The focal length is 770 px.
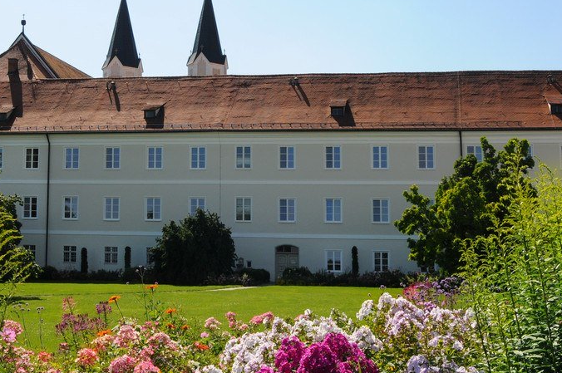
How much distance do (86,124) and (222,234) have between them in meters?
10.6

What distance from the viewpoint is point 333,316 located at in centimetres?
731

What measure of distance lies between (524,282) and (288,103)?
128 ft

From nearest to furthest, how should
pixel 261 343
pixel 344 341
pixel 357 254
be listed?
pixel 344 341
pixel 261 343
pixel 357 254

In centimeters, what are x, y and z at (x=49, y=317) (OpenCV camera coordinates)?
(-523, 298, 1690)

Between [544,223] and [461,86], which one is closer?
[544,223]

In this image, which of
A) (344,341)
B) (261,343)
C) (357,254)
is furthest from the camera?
(357,254)

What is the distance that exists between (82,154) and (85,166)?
2.44ft

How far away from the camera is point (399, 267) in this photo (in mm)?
40559

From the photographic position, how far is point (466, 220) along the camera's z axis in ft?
90.3

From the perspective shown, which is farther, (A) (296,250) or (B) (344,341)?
(A) (296,250)

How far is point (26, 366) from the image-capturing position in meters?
5.53

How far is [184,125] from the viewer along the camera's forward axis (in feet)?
140

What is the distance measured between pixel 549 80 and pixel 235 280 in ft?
68.0

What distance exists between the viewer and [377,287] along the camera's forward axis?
116ft

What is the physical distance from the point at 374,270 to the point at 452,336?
35.1m

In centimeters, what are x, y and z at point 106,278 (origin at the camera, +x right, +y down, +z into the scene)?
(-925, 491, 4004)

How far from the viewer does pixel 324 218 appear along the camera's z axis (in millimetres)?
41662

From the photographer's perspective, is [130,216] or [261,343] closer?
[261,343]

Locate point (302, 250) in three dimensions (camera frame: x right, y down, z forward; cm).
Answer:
(110, 343, 4135)

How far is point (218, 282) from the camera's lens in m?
37.5

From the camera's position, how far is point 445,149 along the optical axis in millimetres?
41292

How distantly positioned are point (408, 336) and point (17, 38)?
51.8m
